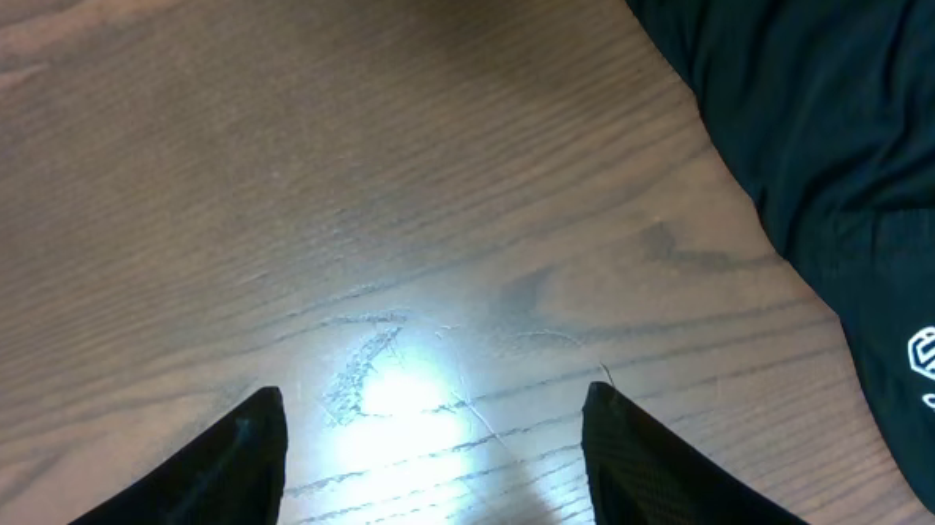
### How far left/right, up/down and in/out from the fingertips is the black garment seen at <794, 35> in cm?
15.7 cm to the right / 6.0 cm up / 16.6 cm forward

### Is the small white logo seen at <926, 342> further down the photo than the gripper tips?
no

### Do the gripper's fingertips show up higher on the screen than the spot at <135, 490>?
yes

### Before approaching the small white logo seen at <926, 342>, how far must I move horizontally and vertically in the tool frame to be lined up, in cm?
22.1 cm to the right / 6.6 cm down

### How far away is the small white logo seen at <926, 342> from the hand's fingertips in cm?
~25.8 cm

